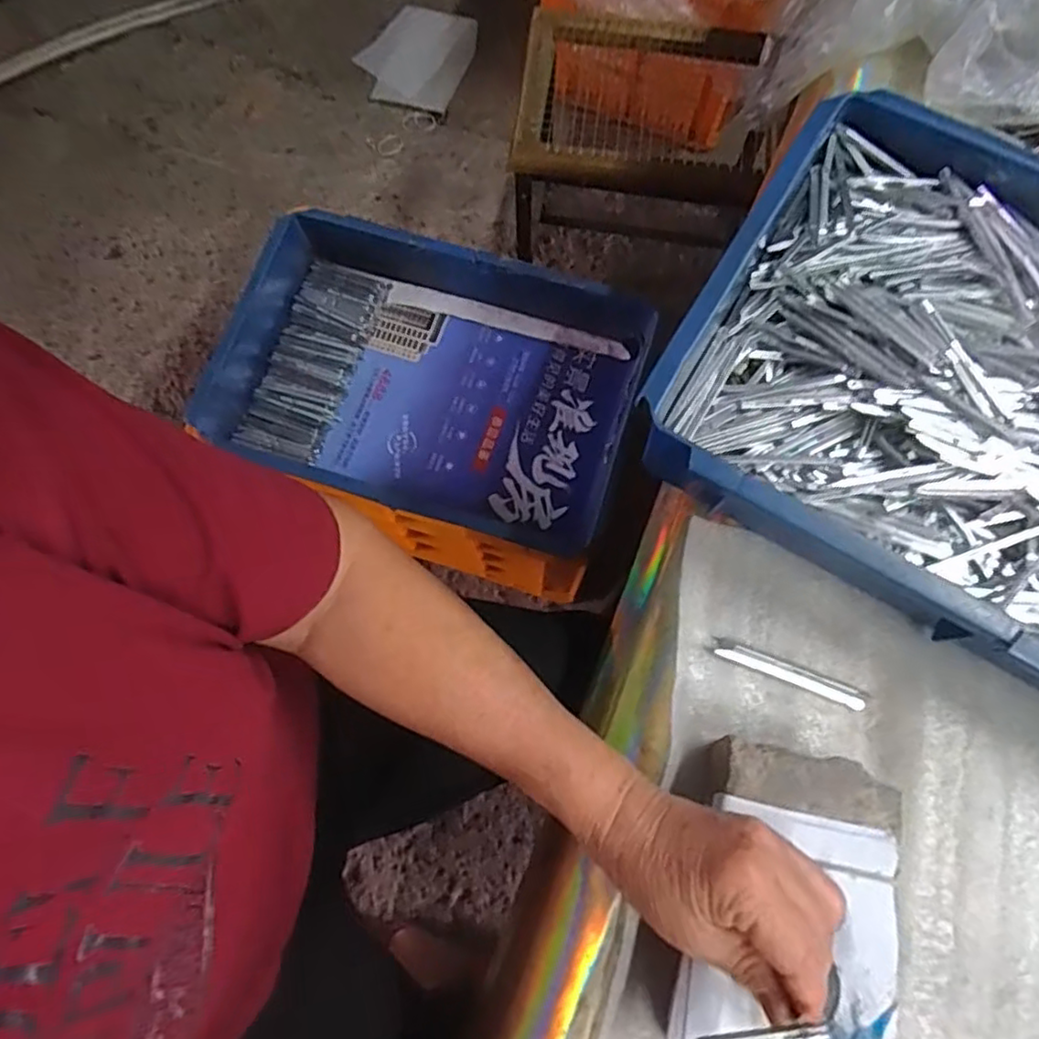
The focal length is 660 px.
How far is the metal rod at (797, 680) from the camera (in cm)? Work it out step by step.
Edges: (710, 643), (867, 704)
Real size ≈ 10.0 cm
Size in the image = √((867 − 710)² + (704 − 643)²) = 168 px
Distance from the camera = focal length × real size / size in the image = 660 × 10.0 / 168 = 39.3 cm
